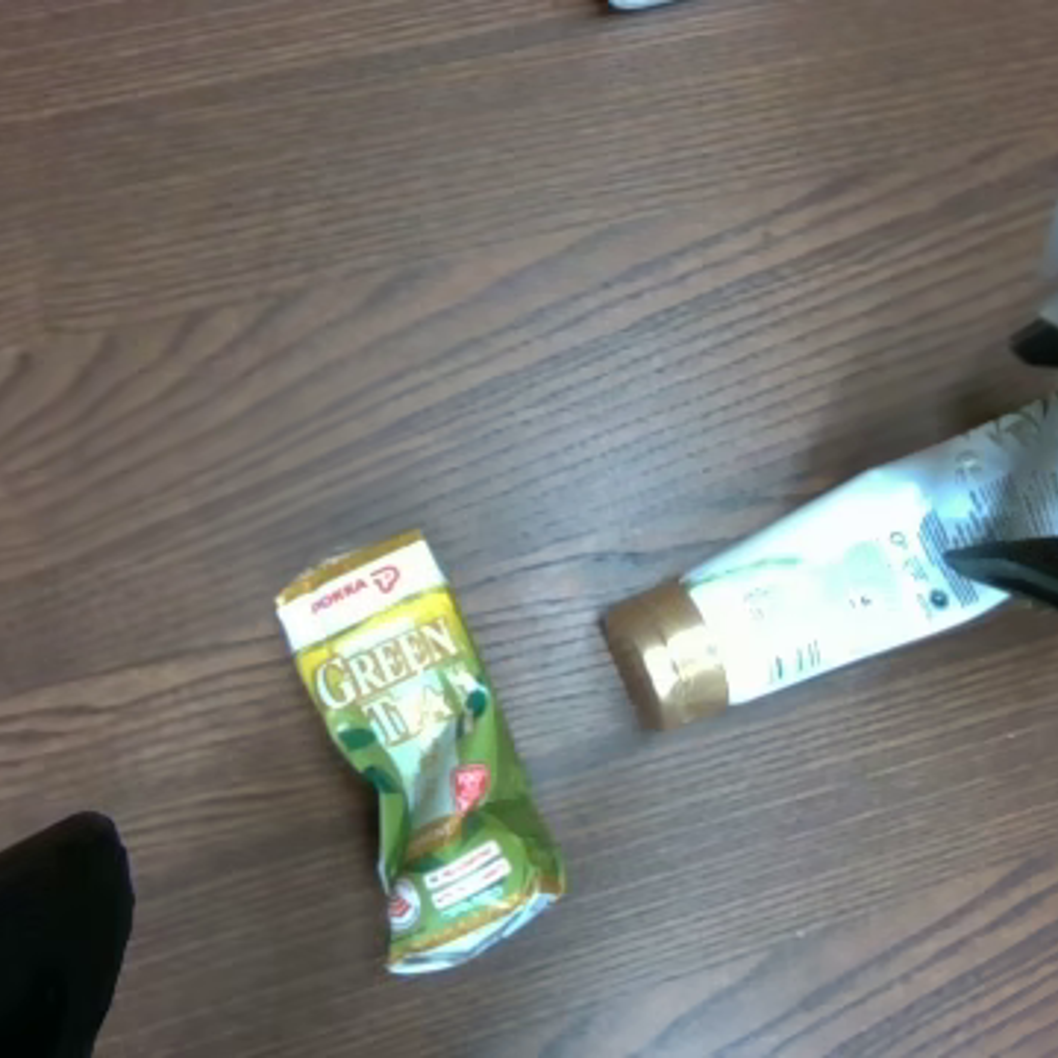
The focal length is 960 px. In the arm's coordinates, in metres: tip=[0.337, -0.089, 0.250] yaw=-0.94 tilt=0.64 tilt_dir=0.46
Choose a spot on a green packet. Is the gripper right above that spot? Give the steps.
Green packet: at (383, 648)
Going straight down, the gripper lands at: (520, 748)
Offset right in the picture ~ -0.044 m
Offset up in the picture ~ 0.031 m
Picture right, in the arm's axes = (cos(yaw), sin(yaw)) = (cos(-0.94), sin(-0.94)) = (0.590, -0.808)
Picture up, in the arm's axes = (-sin(yaw), cos(yaw)) = (0.808, 0.590)
Move = offset right * picture right + offset up * picture up = -0.044 * (0.590, -0.808) + 0.031 * (0.808, 0.590) = (-0.001, 0.054) m
Target = tip + move = (0.337, -0.089) + (-0.001, 0.054) = (0.336, -0.035) m
Length of the move = sqrt((-0.001)**2 + 0.054**2) = 0.054 m
Lined up (within 0.02 m)? 0.054 >= 0.02, so no
